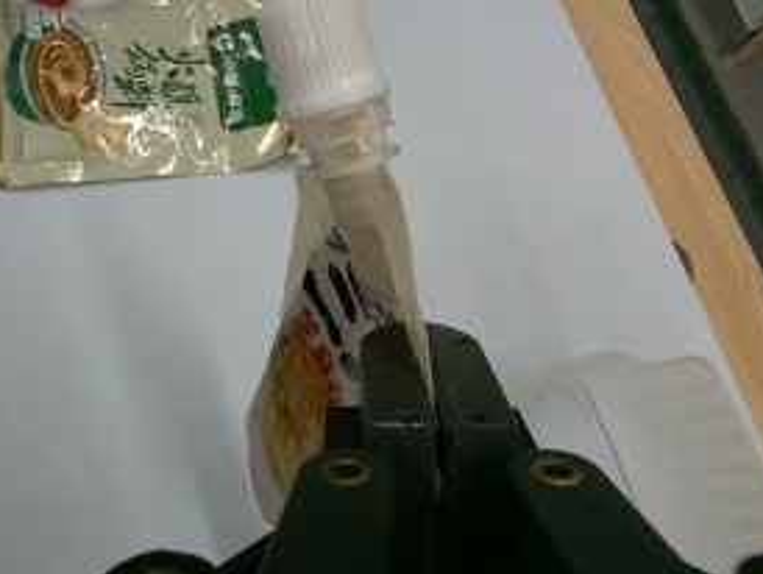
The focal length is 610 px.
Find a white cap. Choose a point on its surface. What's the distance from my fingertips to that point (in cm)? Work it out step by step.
Where the fingertips would meet: at (408, 369), depth: about 11.2 cm
White cap: at (318, 48), depth: about 8.6 cm
Ahead = object depth - fingertip depth = 8.6 - 11.2 = -2.6 cm
Right of the fingertips: about -1.5 cm
Down from the fingertips: about -4.7 cm
Total distance = sqrt(ahead^2 + right^2 + down^2) = sqrt((-2.6)^2 + (-1.5)^2 + (-4.7)^2) = 5.6 cm
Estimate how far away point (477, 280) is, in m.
0.39
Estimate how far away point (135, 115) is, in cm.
35.6
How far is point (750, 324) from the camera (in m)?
0.45
